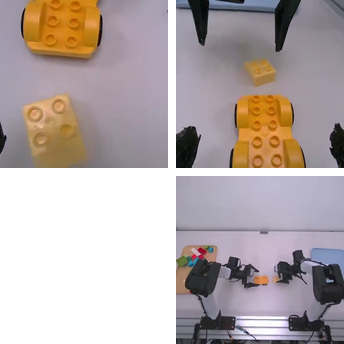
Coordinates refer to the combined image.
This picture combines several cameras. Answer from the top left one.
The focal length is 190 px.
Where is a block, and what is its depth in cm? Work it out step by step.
Location: (54, 135)
Edges: (29, 141), (78, 127)
Size in pixels = sqrt((78 - 29)^2 + (141 - 127)^2) = 51 px
Real size: about 3.1 cm
Distance from the camera = focal length * real size / size in pixels = 190 * 3.1 / 51 = 11.5 cm
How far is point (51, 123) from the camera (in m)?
0.122
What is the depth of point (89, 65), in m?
0.159
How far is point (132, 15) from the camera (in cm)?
18.3
